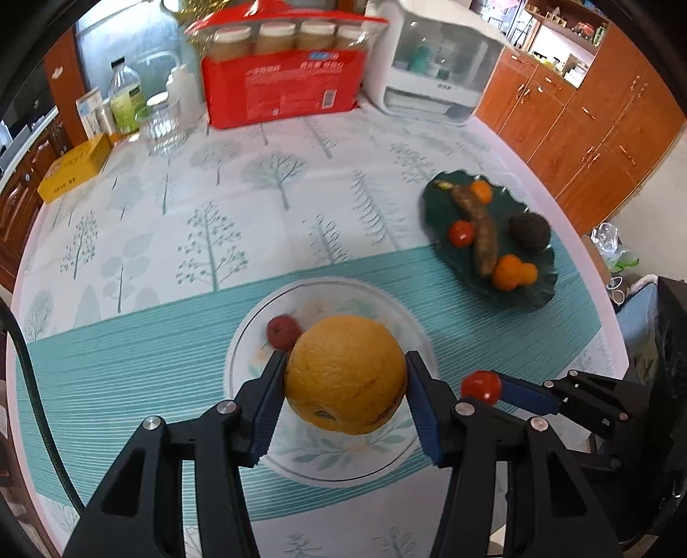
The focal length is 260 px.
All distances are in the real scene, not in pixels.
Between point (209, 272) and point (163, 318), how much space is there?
70 millimetres

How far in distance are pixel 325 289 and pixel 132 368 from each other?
223mm

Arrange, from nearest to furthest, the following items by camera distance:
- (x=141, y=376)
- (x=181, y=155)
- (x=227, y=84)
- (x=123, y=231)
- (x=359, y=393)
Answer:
1. (x=359, y=393)
2. (x=141, y=376)
3. (x=123, y=231)
4. (x=227, y=84)
5. (x=181, y=155)

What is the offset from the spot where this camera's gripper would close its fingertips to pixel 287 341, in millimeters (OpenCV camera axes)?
(-45, 7, 84)

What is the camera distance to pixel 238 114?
0.35 m

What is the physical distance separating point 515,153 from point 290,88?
55.8cm

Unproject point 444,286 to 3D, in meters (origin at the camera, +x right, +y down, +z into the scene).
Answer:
(0.118, -0.005, 0.290)

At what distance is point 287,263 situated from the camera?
0.897ft

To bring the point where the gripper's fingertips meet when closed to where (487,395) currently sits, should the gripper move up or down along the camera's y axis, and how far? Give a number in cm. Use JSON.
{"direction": "down", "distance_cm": 2.8}

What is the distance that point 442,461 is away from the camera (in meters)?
0.06

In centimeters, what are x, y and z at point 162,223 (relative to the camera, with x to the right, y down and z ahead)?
(-22.8, -8.6, 27.3)

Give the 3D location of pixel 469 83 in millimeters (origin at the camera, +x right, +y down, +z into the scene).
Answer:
(272, -442, 384)

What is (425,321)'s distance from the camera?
268 mm

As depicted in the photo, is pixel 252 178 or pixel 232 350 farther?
pixel 252 178

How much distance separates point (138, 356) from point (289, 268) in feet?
0.62

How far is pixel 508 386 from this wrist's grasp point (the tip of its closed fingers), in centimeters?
11.0

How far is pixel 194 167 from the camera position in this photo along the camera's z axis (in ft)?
1.06

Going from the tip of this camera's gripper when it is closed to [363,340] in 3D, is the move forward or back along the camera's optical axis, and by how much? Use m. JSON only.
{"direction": "back", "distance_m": 0.029}

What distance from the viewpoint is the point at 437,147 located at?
16.82 inches

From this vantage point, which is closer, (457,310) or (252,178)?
(457,310)

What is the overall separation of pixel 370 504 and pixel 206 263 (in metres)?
0.29

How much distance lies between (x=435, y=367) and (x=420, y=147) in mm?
382

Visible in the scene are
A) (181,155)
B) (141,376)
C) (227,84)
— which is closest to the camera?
(141,376)

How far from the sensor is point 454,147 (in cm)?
44.3

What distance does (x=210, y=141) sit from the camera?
35.4cm

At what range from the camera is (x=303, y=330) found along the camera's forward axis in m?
0.24

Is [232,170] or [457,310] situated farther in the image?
[232,170]
